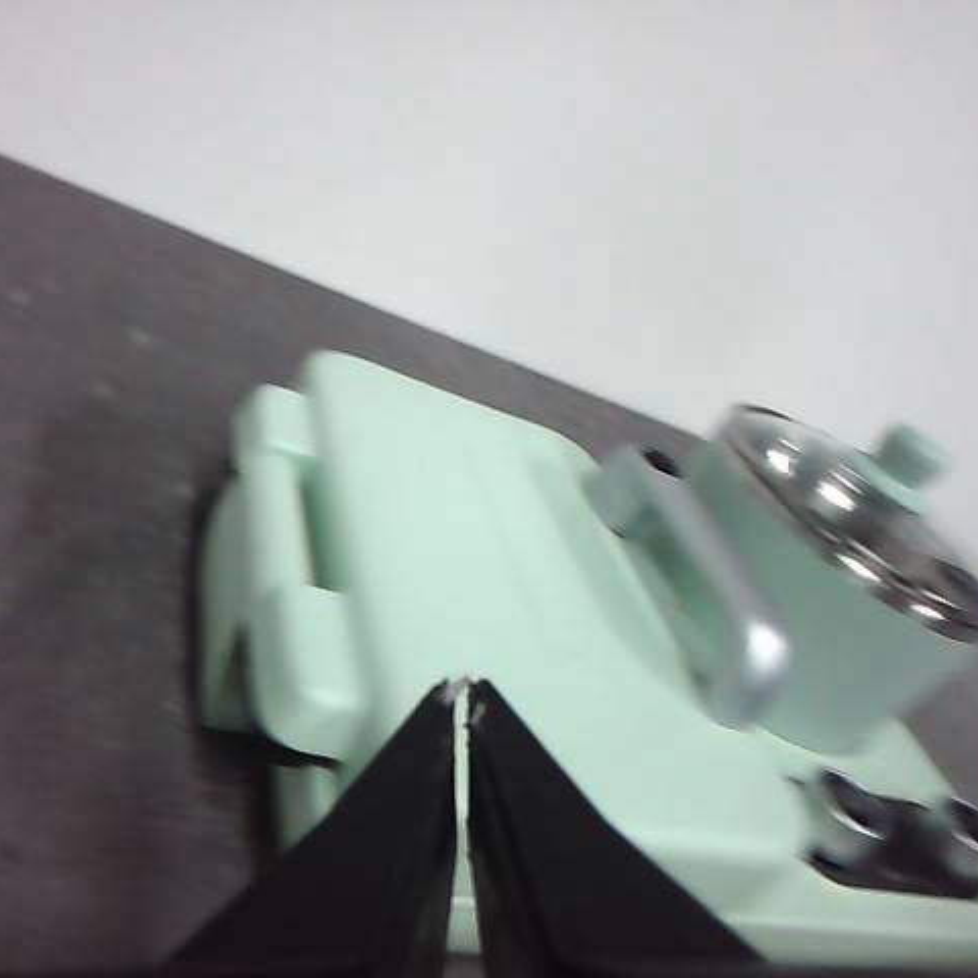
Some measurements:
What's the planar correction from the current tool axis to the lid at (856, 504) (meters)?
right 0.179 and down 0.084
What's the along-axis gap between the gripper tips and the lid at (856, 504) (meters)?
0.290
